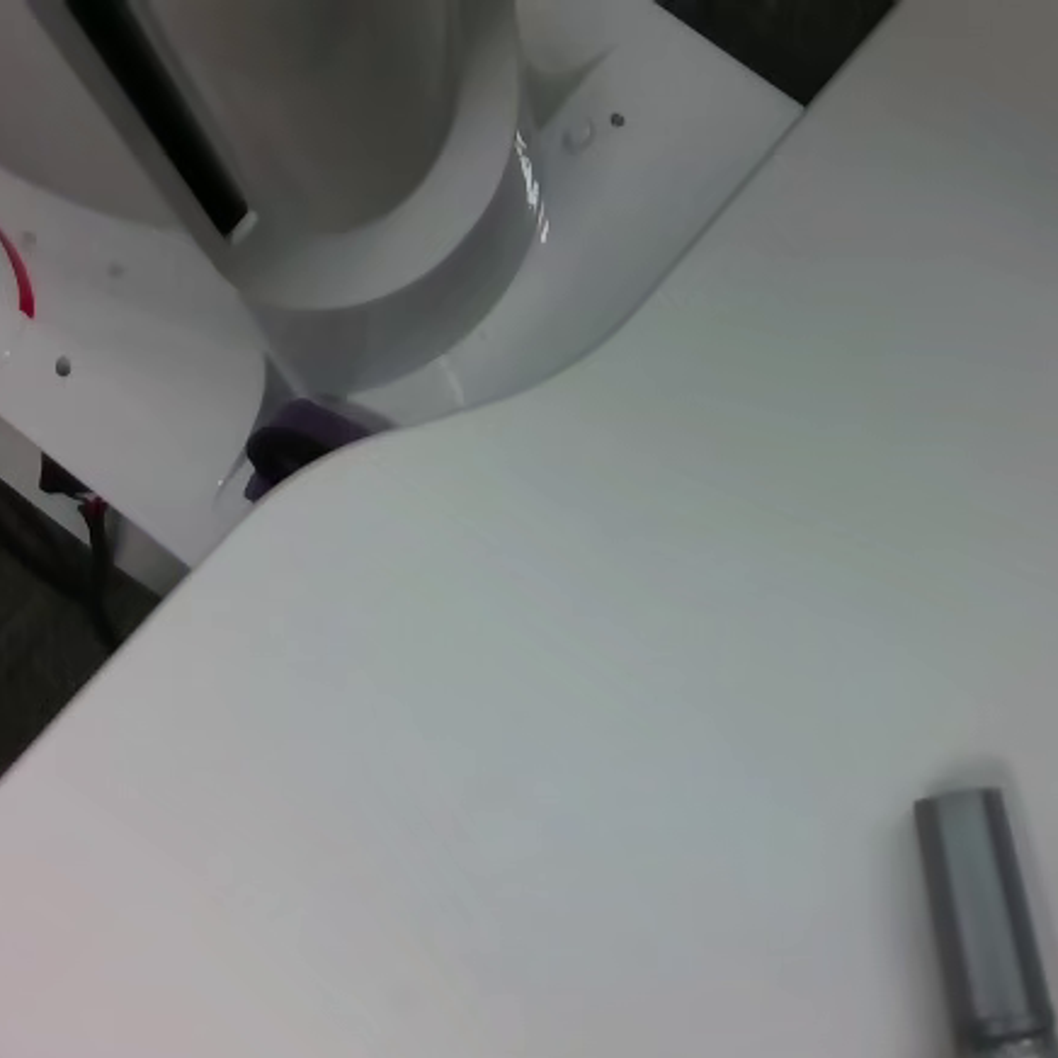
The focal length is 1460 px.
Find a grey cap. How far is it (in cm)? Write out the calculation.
Position in the image: (988, 952)
Opposite edges: (952, 792), (1008, 1040)
Span in the image = √((1008 - 952)² + (1040 - 792)²) = 254 px
Real span ≈ 3.4 cm
Depth = focal length · real span / span in the image = 1460 · 3.4 / 254 = 19.5 cm
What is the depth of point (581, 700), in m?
0.217
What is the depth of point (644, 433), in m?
0.226
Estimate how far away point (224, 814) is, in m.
0.213
